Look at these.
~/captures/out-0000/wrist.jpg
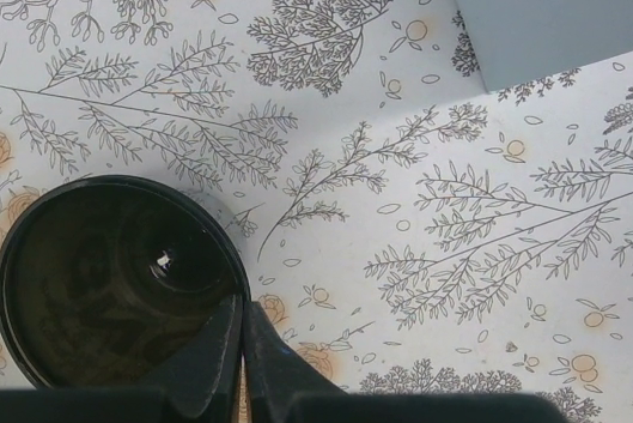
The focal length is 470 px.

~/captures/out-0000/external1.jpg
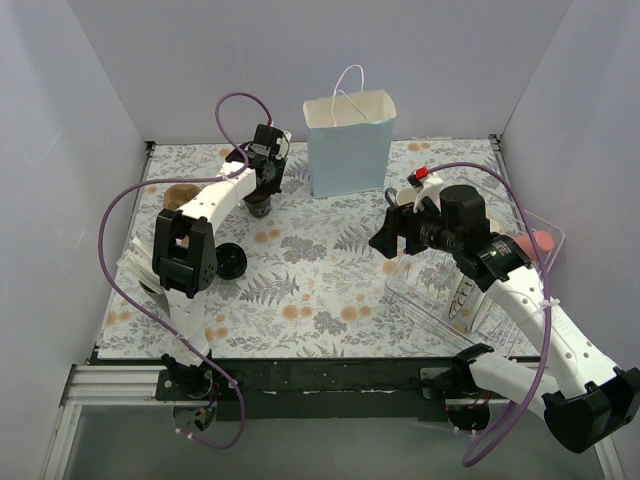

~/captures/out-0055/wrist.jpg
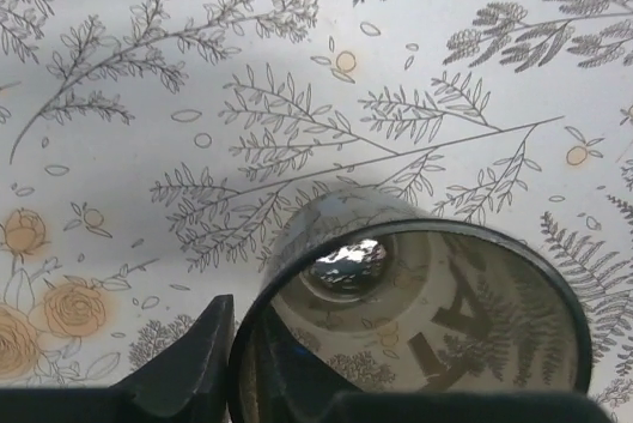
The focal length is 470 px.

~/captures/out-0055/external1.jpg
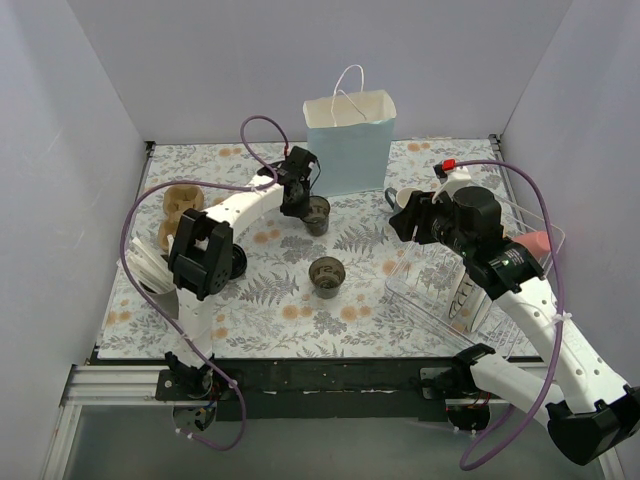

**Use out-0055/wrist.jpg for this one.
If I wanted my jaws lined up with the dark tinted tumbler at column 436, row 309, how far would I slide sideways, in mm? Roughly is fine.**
right by 80

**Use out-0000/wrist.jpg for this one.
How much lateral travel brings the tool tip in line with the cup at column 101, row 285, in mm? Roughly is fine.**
left by 60

